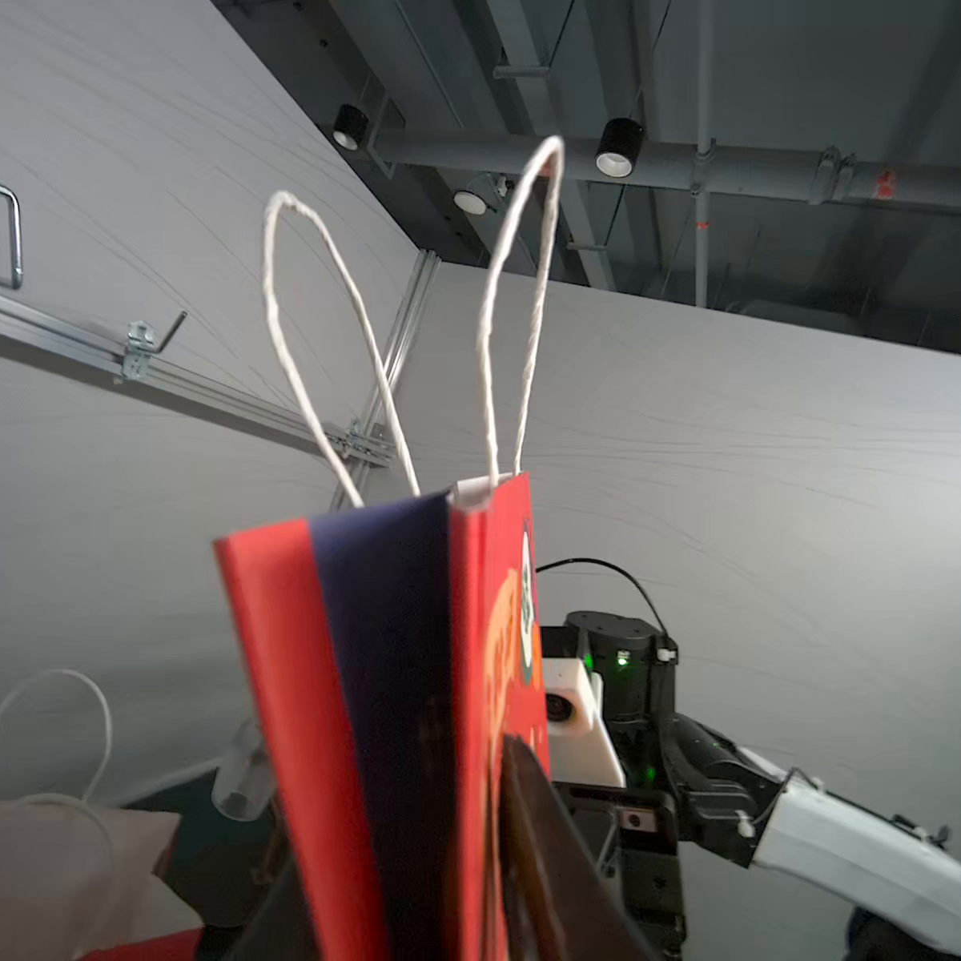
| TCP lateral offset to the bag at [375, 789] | 8 millimeters to the left |
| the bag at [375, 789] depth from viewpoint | 69 millimeters |
